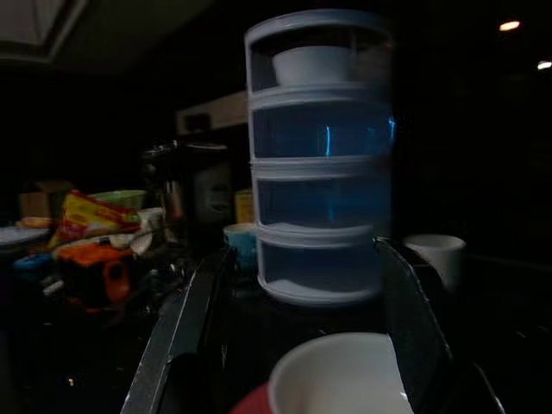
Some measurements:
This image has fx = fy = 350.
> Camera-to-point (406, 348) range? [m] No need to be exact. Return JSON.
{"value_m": 0.08}
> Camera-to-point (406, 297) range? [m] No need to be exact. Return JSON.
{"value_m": 0.09}
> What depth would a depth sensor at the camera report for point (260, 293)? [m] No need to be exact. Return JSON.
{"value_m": 0.59}
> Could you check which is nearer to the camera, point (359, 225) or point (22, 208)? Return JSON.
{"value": "point (359, 225)"}
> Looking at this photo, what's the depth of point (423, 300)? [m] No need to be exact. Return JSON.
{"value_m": 0.08}
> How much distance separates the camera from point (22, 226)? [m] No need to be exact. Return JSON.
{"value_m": 1.10}
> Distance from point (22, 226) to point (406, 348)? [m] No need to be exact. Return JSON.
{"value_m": 1.32}
